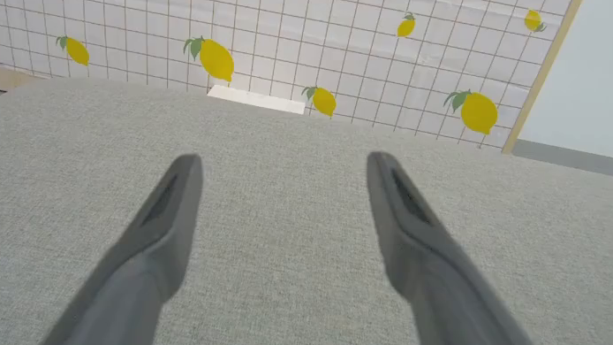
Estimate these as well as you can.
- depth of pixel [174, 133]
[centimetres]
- 37.4 cm
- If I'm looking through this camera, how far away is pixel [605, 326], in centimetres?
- 27.8 cm
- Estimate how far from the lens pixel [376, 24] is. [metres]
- 0.855 m
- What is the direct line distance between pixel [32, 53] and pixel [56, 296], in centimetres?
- 95.0 cm
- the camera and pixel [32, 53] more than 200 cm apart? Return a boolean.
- false
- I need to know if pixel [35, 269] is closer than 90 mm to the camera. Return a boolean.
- false
